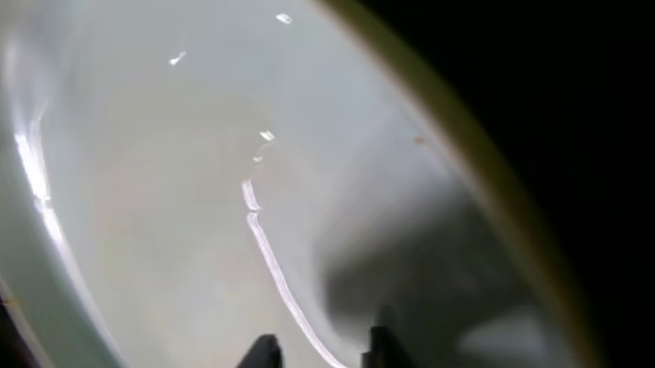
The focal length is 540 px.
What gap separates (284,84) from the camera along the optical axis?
0.317ft

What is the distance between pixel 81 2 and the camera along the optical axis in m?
0.12

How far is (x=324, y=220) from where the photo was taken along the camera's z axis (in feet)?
0.35

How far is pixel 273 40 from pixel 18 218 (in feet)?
0.46

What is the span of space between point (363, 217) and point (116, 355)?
0.14 metres

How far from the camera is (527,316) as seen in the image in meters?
0.09

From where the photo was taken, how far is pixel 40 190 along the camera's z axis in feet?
0.59

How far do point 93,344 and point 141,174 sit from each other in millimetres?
94

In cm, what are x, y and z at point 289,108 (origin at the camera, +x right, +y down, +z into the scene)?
(-0.7, -1.4, 9.8)

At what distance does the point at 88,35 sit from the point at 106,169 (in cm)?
3.9

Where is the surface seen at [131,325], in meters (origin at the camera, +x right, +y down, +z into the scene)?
(-0.068, 0.049, 0.183)

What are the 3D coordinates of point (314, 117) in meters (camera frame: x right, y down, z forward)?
(-0.002, -0.012, 0.095)

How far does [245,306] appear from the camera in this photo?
135 mm

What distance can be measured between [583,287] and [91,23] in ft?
0.39

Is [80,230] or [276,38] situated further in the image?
[80,230]

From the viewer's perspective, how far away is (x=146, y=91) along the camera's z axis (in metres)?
0.12

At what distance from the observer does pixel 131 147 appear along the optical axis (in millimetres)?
139

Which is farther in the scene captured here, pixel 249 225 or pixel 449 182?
pixel 249 225

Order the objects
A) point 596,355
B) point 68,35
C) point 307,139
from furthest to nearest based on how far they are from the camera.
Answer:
1. point 68,35
2. point 307,139
3. point 596,355

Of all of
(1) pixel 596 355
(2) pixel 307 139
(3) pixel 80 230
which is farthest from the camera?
(3) pixel 80 230

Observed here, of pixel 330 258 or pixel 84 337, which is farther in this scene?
pixel 84 337

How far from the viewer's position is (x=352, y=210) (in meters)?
0.10
